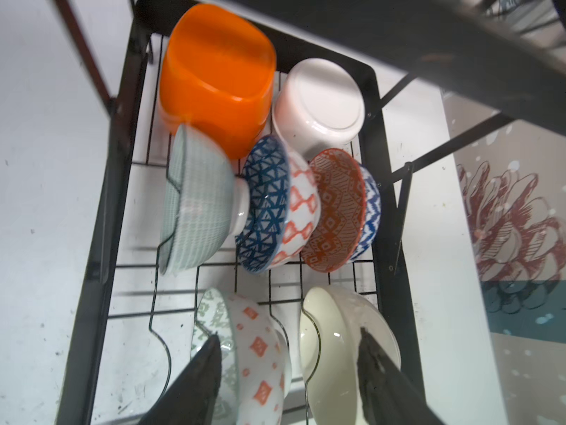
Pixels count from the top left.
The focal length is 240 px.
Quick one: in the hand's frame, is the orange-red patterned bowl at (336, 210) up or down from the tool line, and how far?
down: 2.6 centimeters
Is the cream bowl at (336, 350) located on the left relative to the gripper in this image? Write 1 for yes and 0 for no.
0
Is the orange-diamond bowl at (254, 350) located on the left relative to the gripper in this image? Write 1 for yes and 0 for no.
1
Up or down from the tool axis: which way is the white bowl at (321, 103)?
up
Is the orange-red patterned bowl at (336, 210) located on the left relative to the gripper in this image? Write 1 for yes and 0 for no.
0
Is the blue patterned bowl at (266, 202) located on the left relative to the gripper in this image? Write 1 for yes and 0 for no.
1
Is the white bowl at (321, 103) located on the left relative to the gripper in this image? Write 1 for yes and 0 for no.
0
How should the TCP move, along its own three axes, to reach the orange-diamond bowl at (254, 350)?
left: 2.1 centimeters / down: 4.9 centimeters / forward: 3.2 centimeters
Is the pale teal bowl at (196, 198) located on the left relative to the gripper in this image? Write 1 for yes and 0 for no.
1
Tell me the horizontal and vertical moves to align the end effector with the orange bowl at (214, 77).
left: 5.9 centimeters / up: 8.9 centimeters
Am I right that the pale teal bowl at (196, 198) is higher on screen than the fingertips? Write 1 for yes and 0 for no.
1
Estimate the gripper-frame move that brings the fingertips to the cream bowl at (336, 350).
right: 4.4 centimeters / down: 12.8 centimeters / forward: 8.6 centimeters
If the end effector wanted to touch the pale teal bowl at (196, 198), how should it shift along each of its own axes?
left: 5.8 centimeters / up: 2.6 centimeters / forward: 7.5 centimeters
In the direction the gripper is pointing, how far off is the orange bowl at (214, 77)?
15.5 centimeters
